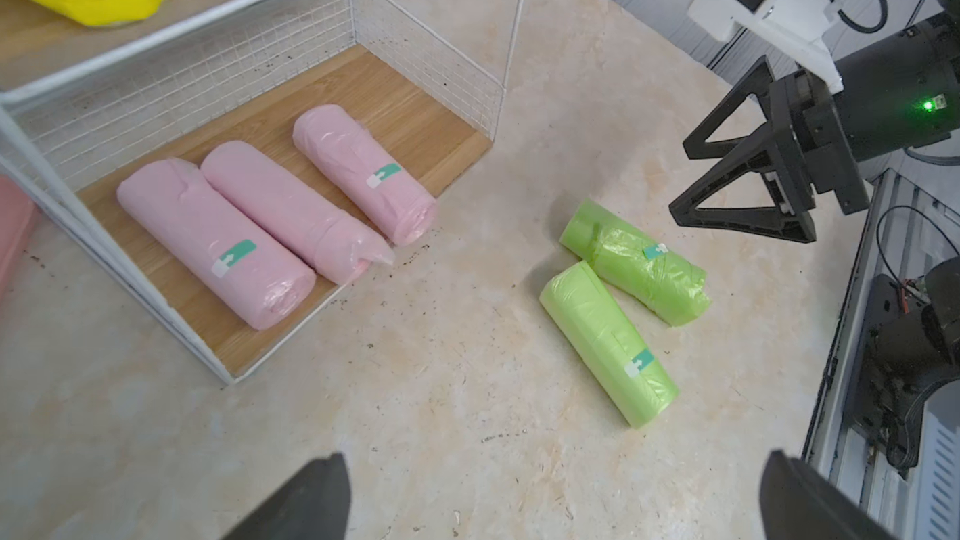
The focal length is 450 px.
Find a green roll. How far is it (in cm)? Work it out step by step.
Position in the image: (578, 301)
Endpoints: (584, 362), (633, 327)
Apparent size = √((633 - 584)² + (362 - 327)²) = 60 px
Physical size ≈ 4.7 cm
Distance = focal length · physical size / apparent size = 450 · 4.7 / 60 = 35.2 cm
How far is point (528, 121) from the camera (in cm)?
51.6
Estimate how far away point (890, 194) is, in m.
0.623
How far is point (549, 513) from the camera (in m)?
0.320
